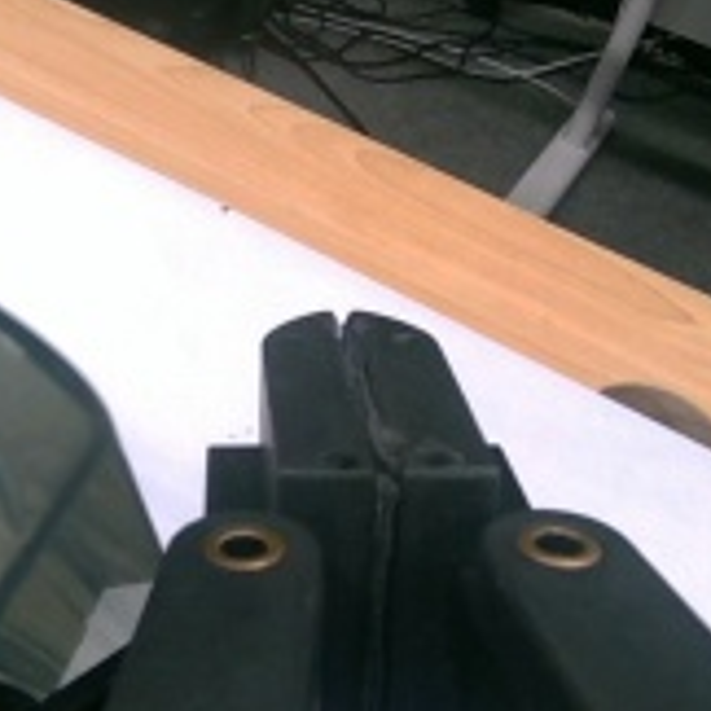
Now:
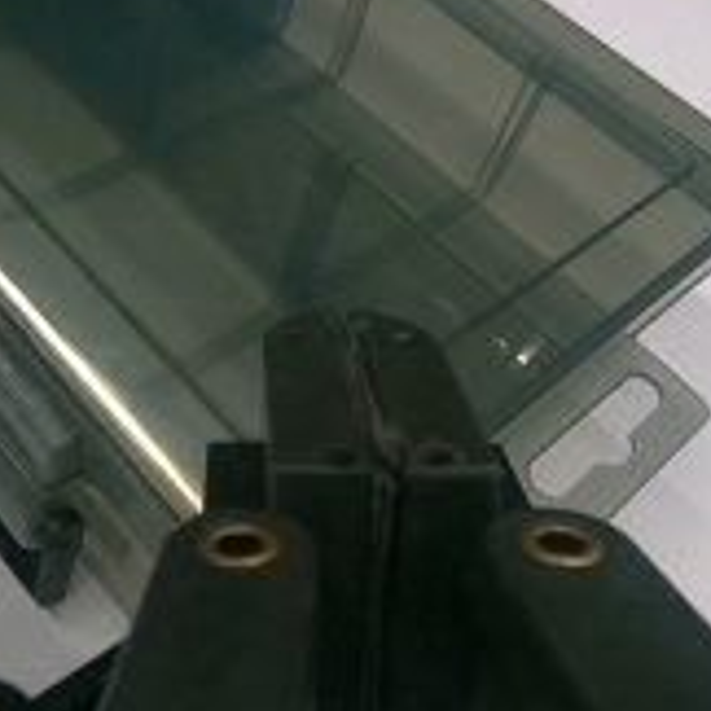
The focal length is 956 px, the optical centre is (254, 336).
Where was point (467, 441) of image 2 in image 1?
on the gripper
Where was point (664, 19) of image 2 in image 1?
[189, 321]
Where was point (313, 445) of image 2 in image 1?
on the gripper
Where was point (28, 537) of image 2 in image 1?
out of view
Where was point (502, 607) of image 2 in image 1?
on the gripper
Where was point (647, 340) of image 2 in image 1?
out of view
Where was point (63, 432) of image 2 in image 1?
out of view
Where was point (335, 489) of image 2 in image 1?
on the gripper
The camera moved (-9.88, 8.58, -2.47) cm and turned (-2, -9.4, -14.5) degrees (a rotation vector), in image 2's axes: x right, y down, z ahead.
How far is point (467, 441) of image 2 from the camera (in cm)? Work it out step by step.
Match in image 1: it moves with the camera, so can't triangulate
Depth by eye: about 8.2 cm
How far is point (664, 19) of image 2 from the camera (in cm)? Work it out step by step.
Match in image 1: (189, 321)
Lens distortion: small
Without the rotation = (189, 321) rotated by (2, 9.4, 14.5) degrees = (355, 292)
Shift in x = 355 - 664 = -309 px
Pixels from centre = 355 - 254 = 101 px
Depth = (focal length * move right - pixels from centre * move ahead) / shift = (956 * (-9.88) - 101 * (-2.47)) / (-309) = (-9445.28 - (-249.47)) / (-309) = -9195.81 / (-309) = 29.8 cm
